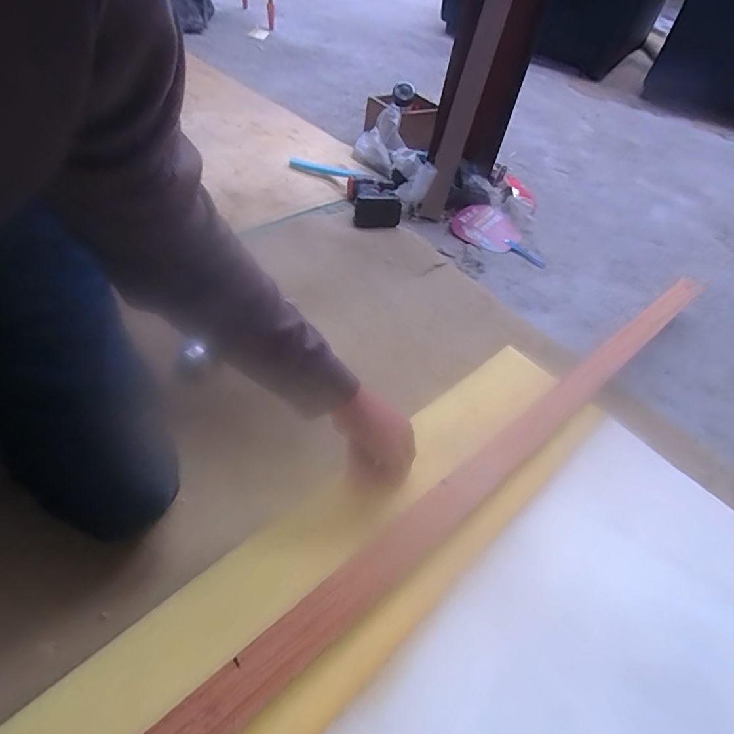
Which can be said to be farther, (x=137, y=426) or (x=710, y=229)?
(x=710, y=229)

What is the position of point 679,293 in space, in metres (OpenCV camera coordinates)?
(0.701, -0.165, 1.027)

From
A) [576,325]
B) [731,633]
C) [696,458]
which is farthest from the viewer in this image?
[576,325]

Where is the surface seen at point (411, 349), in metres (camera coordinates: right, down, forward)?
(0.089, -0.035, 0.916)

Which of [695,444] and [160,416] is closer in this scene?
[160,416]

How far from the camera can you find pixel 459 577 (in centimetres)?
58.0

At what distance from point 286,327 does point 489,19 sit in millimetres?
1114

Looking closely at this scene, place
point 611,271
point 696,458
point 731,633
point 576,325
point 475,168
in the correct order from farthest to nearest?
point 475,168 → point 611,271 → point 576,325 → point 696,458 → point 731,633

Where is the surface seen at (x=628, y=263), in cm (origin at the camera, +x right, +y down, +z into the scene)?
(69.8, -27.6, 122.3)

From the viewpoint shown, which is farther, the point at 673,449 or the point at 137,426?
the point at 673,449

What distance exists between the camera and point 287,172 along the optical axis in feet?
4.253

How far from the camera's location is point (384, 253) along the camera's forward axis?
108.0 cm

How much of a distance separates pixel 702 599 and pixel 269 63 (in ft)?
7.614

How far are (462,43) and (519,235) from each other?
514mm

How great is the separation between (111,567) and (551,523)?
0.569 metres

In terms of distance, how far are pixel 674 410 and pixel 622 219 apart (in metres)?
0.733

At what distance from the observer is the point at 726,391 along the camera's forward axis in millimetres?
947

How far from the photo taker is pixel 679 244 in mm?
1332

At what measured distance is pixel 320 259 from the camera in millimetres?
1028

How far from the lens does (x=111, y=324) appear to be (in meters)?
0.545

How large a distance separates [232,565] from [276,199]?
92.1 cm

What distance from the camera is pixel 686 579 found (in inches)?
22.89

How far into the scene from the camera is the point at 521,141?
177.9 centimetres
